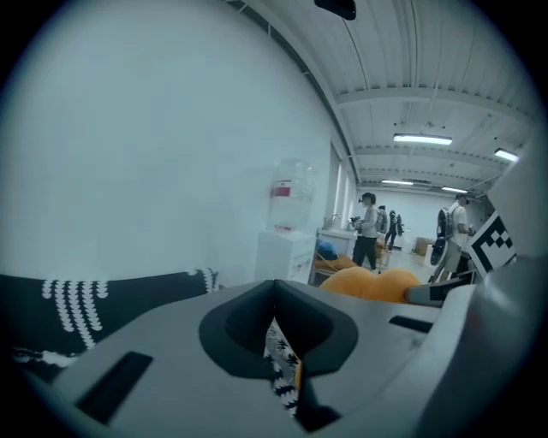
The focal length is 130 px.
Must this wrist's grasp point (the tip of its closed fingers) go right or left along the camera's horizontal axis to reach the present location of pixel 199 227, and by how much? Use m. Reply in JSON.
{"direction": "left", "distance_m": 0.365}

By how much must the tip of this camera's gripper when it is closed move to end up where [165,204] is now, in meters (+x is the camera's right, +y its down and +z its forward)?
(-0.455, -0.103, 0.342)

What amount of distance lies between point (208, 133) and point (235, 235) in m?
0.574

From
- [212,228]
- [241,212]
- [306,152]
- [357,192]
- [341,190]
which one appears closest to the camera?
[212,228]

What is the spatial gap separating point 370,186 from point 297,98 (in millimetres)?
5566

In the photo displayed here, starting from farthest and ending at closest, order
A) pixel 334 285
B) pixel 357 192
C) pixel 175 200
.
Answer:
pixel 357 192 → pixel 175 200 → pixel 334 285

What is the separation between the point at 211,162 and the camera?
583 millimetres

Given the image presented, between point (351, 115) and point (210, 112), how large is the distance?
2.703 meters

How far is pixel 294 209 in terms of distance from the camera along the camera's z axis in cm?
81.3

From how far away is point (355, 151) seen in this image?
313.5 cm

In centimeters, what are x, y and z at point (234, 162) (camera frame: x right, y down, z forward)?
(-21.5, -30.0, 68.0)

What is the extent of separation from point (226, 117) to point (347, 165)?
3.956 meters

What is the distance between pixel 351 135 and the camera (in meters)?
2.585

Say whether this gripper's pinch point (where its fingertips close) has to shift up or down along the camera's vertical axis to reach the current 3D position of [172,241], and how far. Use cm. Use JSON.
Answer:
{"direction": "down", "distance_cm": 6.1}

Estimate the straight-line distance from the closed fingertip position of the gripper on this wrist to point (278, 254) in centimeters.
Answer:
69.3

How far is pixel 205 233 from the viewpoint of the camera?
0.607 m

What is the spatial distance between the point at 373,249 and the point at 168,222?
304.7 centimetres

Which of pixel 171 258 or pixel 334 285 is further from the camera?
pixel 171 258

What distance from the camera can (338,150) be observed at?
2.789 metres

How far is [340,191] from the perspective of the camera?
340.1 cm

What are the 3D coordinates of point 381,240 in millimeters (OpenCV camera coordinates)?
(2903, 672, 2854)

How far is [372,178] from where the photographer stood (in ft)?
15.073

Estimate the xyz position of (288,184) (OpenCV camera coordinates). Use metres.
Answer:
(0.100, -0.196, 0.791)

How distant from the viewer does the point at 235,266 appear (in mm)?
772

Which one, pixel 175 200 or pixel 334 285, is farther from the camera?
pixel 175 200

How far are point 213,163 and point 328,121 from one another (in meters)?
2.210

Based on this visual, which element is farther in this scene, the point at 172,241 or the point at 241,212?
the point at 241,212
